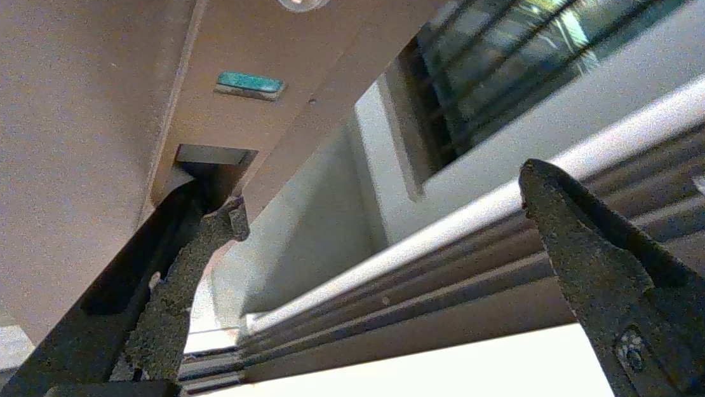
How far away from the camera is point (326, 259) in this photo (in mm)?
1323

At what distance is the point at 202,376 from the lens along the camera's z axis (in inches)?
40.08

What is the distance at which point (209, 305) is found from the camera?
3.626ft

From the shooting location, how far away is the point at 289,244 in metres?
1.272

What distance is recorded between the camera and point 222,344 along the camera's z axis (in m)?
1.083

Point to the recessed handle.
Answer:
(211, 163)

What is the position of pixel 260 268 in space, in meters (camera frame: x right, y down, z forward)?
(-0.274, 0.206, 1.205)

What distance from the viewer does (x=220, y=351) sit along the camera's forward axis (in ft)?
3.503

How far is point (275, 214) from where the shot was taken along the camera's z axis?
126.8cm

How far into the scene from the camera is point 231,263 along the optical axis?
1163mm

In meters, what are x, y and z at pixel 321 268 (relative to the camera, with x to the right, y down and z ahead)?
(-0.102, 0.221, 1.303)

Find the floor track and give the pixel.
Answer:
(412, 291)
